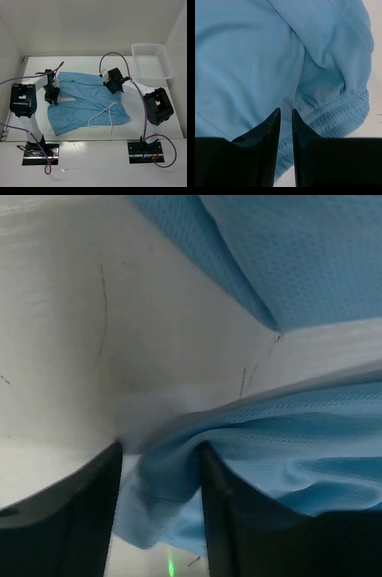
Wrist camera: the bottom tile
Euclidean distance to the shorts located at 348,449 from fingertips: 3.0 inches.
